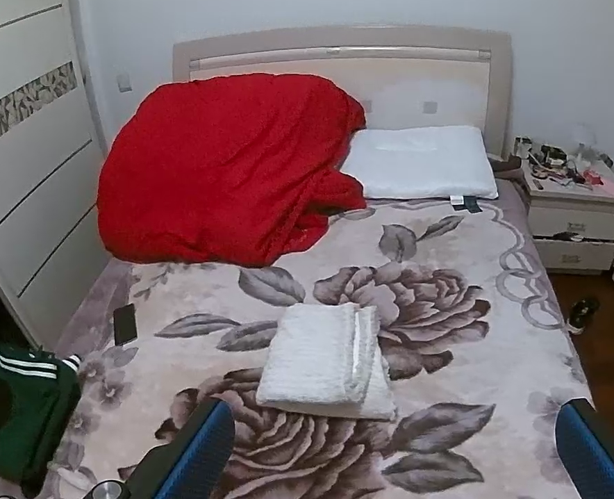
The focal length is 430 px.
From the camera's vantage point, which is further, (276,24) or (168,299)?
(276,24)

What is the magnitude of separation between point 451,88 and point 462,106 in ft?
0.294

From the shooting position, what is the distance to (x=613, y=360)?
1291 mm

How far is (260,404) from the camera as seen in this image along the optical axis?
926mm

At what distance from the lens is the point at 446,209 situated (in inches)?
57.49

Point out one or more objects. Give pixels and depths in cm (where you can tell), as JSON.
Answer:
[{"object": "folded white garment", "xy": [325, 365]}, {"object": "black phone", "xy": [125, 324], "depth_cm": 120.6}, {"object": "nightstand", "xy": [578, 222], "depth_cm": 152.7}, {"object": "red quilt", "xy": [231, 174], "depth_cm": 143.3}, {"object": "white pillow", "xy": [422, 172], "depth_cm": 154.2}]

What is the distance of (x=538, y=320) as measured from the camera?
1012mm

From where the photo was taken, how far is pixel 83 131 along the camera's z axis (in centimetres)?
181.8

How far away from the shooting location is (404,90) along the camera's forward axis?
1.673 meters

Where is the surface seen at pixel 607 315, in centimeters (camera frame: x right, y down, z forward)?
(124.8, 26.5, 146.8)

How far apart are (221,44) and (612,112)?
1.794 meters

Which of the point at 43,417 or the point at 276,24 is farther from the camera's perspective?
the point at 276,24

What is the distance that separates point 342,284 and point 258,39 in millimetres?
1214

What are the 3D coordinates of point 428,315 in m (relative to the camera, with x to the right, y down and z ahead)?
(0.317, 0.173, 1.084)

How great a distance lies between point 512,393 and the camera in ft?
2.796

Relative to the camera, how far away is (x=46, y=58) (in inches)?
59.76

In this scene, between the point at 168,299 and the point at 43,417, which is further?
the point at 168,299

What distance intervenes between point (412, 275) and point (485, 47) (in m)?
1.039
